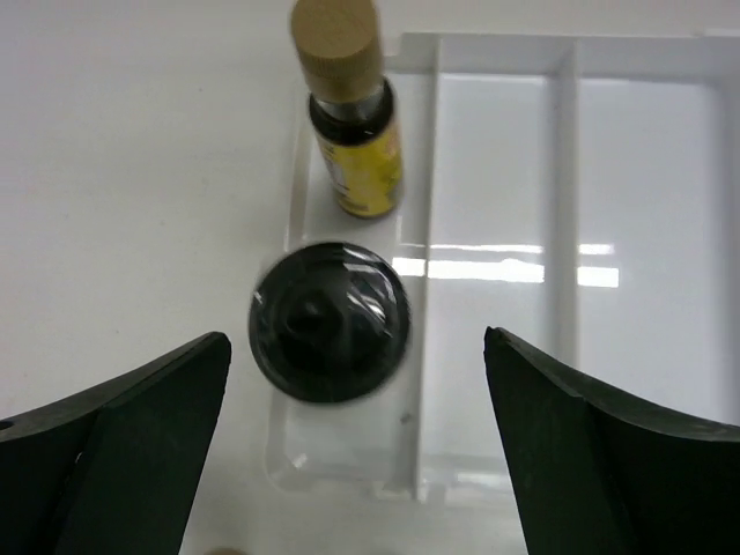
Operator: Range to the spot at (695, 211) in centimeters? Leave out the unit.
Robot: 27.3
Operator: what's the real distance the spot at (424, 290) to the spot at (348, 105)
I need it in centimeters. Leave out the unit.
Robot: 13.7
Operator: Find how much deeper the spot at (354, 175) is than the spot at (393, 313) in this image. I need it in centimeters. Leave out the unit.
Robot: 4.7
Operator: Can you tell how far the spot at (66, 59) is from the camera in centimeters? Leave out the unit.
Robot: 31.3
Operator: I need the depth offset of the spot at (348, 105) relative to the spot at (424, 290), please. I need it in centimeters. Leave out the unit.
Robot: -11.2
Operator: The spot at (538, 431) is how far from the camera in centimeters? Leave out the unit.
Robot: 10.2
